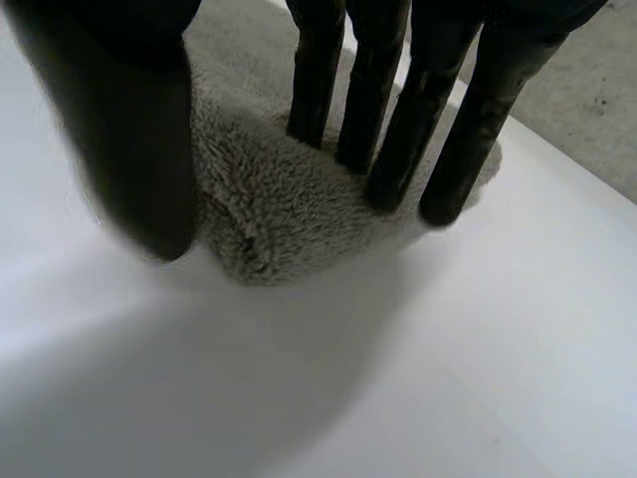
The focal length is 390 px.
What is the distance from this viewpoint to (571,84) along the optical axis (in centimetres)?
54.0

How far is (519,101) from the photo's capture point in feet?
1.925

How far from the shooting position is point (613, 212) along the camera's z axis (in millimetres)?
442

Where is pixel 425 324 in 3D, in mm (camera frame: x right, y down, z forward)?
(45, 36, 160)

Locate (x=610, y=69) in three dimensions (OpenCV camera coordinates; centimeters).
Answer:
(38.8, -21.8, 50.9)

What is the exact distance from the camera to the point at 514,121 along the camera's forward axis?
1.867 ft

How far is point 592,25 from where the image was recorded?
1.672 feet

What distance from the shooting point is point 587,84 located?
528 mm

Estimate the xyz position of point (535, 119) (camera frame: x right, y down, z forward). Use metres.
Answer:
(0.328, -0.173, 0.577)

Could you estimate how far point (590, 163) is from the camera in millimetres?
548

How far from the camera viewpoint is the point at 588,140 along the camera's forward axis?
1.783 feet

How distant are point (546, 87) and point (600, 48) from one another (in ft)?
0.236

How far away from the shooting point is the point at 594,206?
425 mm
